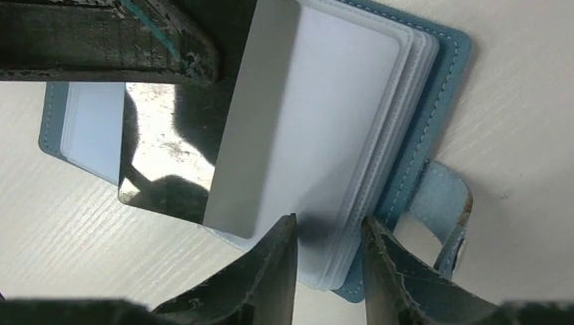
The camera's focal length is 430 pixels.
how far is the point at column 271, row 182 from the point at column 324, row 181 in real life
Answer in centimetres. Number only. 2.0
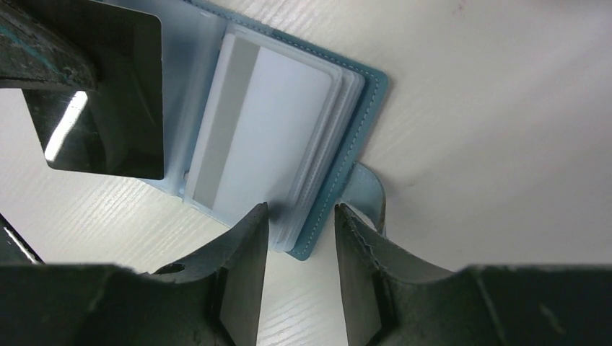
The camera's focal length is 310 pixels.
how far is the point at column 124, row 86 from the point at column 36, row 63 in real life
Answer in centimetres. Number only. 2.9
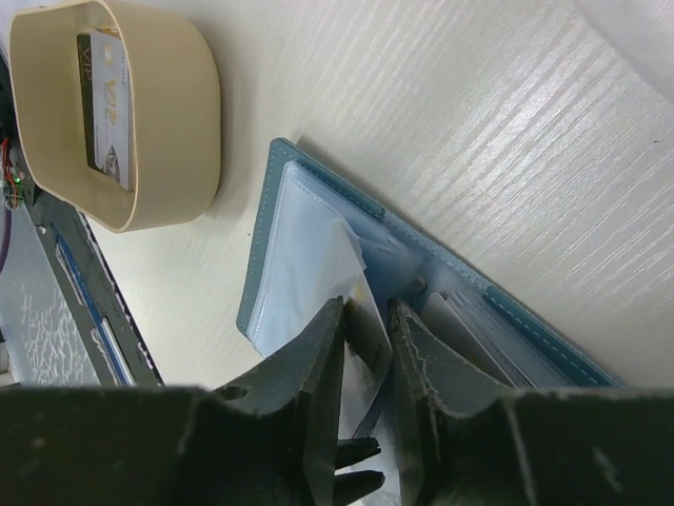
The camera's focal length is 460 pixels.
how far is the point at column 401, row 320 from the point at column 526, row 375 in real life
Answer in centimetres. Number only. 3.5
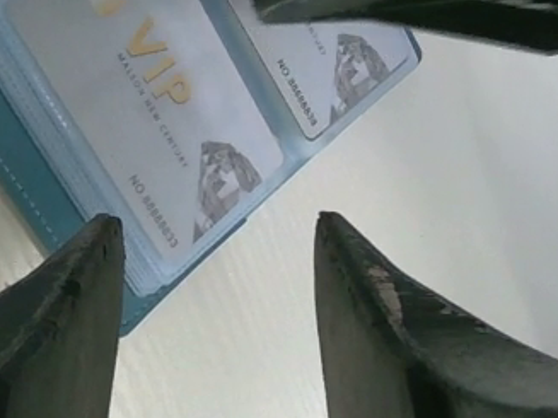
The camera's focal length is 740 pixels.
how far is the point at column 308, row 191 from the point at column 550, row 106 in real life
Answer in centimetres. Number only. 14.7
